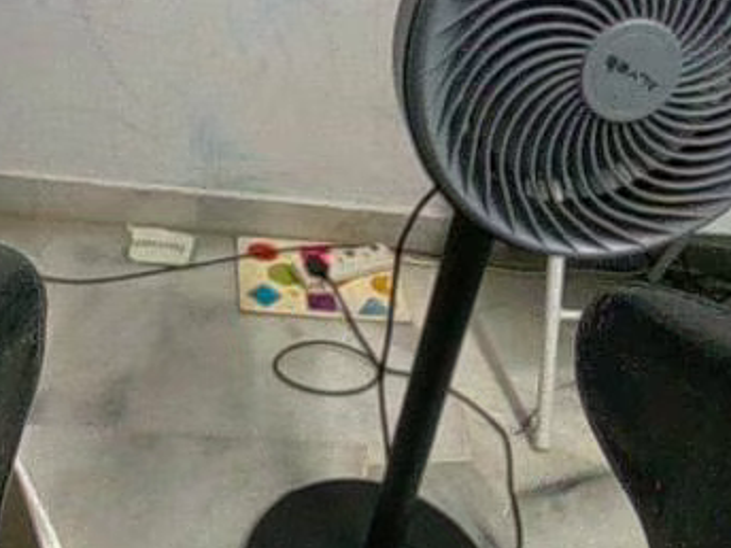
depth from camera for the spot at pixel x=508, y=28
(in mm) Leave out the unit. 532
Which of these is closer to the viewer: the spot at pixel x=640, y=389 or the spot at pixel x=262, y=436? spot at pixel x=640, y=389
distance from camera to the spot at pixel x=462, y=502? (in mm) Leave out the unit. 1110
